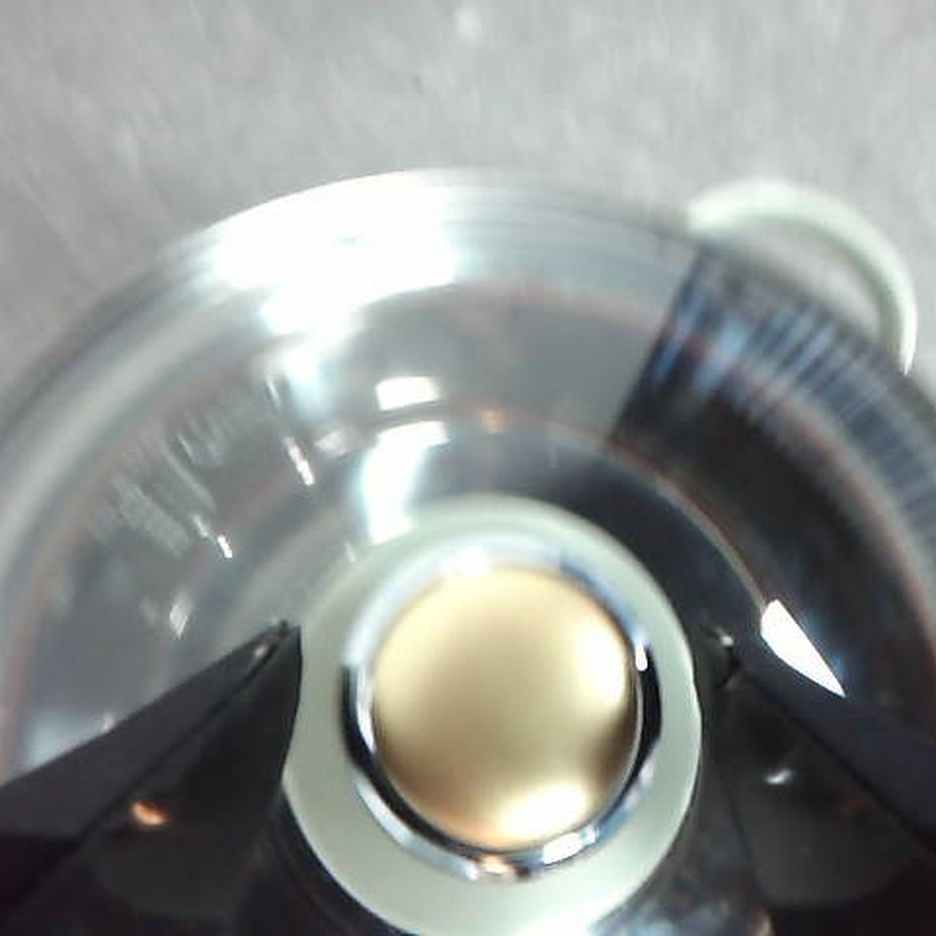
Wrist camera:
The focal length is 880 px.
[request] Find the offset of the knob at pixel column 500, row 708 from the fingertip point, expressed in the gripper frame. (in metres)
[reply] 0.001 metres right / 0.002 metres down / 0.013 metres back
